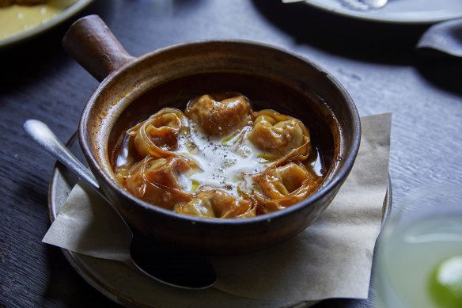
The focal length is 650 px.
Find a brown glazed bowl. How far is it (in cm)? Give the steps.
Position in the image: (200, 77)
Edge pixels: (65, 48), (350, 167)
Span in the image = sqrt((350 - 65)^2 + (167 - 48)^2) = 309 px
True span: about 20.2 cm
Depth = focal length * true span / span in the image = 650 * 20.2 / 309 = 42.5 cm
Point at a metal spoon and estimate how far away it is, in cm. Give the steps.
Position in the image: (139, 245)
Edge pixels: (25, 121), (207, 287)
Span in the image = sqrt((207 - 25)^2 + (287 - 121)^2) = 246 px
True span: about 14.4 cm
Depth = focal length * true span / span in the image = 650 * 14.4 / 246 = 38.0 cm
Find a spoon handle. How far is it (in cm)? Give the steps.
Position in the image: (58, 150)
Edge pixels: (26, 120), (99, 188)
Span in the image = sqrt((99 - 26)^2 + (188 - 120)^2) = 100 px
True span: about 6.8 cm
Depth = focal length * true span / span in the image = 650 * 6.8 / 100 = 44.2 cm
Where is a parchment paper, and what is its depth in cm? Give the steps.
Position in the image: (278, 265)
Edge pixels: (45, 241), (380, 227)
Span in the image = sqrt((380 - 45)^2 + (241 - 227)^2) = 335 px
True span: about 20.1 cm
Depth = focal length * true span / span in the image = 650 * 20.1 / 335 = 39.0 cm
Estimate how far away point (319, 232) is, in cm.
39.6
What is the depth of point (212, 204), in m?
0.385
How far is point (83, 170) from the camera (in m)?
0.422
